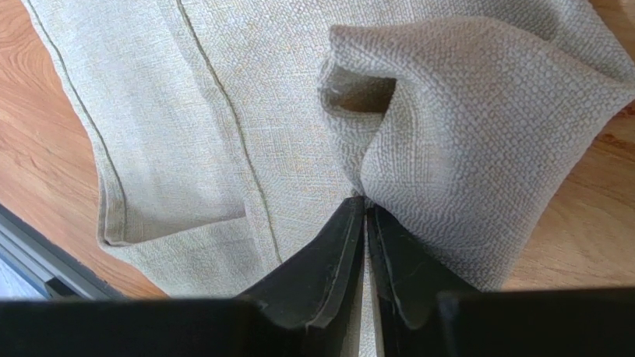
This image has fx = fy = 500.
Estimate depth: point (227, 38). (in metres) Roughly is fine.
0.17 metres
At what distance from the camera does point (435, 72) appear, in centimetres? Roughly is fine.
10 centimetres
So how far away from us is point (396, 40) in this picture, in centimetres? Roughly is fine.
10 centimetres
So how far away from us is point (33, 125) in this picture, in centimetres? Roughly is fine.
35 centimetres
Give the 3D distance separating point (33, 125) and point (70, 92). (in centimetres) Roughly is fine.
11 centimetres
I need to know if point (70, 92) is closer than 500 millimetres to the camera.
yes
